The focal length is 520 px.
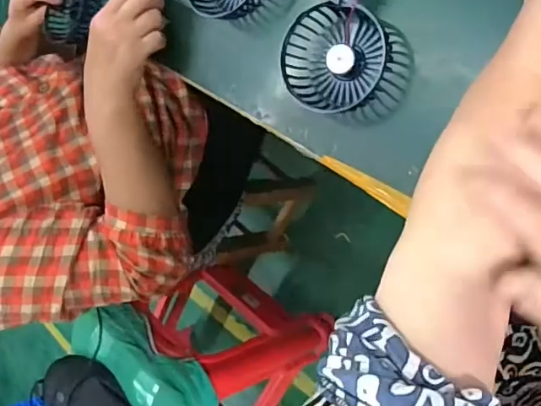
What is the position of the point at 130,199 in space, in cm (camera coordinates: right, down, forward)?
(-15.3, -0.6, 55.3)

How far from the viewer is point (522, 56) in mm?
259

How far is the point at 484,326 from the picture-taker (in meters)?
0.228

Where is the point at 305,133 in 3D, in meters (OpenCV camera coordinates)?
(0.029, -0.059, 0.438)

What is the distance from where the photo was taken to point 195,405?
86.0cm

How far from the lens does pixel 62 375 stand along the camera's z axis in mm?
922

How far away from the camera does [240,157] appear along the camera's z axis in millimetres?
915

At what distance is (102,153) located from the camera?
1.766 feet

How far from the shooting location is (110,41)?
470 mm

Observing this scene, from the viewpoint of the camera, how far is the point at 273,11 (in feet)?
1.466

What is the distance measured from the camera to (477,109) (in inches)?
10.39
